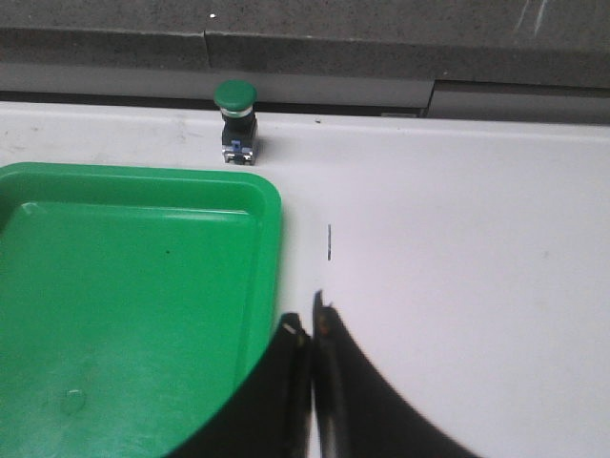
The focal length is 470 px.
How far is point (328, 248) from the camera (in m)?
0.402
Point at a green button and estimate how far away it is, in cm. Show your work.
Position in the image: (235, 94)
Endpoints: (214, 95), (255, 95)
Size in the image = 255 − 214 = 41 px
True size ≈ 3.5 cm
Depth = focal length × true size ÷ size in the image = 470 × 3.5 ÷ 41 = 40.1 cm
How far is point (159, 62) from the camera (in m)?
0.452
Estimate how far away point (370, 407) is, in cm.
7.2
